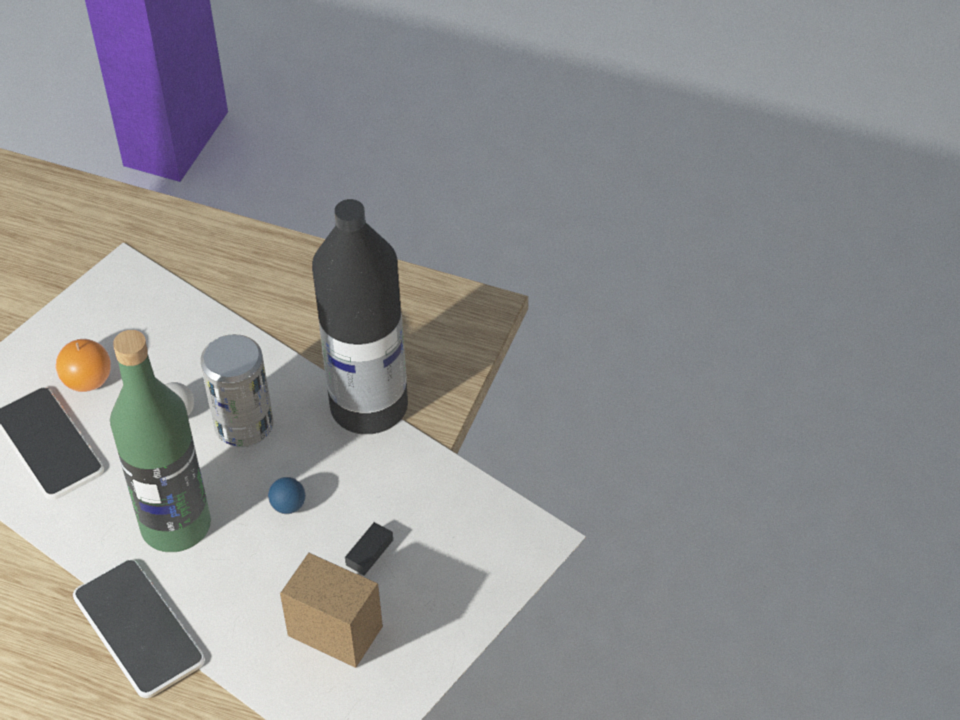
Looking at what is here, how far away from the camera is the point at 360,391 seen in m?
1.98

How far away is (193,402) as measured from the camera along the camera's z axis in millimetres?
2043

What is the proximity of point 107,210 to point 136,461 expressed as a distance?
0.54 meters

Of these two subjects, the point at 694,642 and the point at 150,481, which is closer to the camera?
the point at 150,481

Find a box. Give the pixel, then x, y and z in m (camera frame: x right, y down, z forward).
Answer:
(332,609), at (-0.144, 0.243, 1.800)

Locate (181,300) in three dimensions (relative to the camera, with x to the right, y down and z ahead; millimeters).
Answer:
(-350, -70, 2168)

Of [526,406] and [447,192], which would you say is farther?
[447,192]

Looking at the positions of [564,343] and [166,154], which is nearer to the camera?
[564,343]

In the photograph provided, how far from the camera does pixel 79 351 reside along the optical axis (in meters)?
2.05

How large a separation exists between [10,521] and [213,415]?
24.2 centimetres

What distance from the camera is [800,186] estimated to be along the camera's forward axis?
10.905 ft

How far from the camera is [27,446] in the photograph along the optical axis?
6.645ft

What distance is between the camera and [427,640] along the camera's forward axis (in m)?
1.87

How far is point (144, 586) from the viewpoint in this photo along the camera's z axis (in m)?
1.91

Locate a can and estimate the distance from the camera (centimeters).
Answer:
(237, 390), 194.9 centimeters

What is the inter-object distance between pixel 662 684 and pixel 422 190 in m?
1.07

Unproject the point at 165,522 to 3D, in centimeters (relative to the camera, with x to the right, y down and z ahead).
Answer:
(-32.4, 16.7, 190.1)

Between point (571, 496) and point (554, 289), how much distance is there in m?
0.43

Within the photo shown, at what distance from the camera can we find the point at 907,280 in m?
3.18
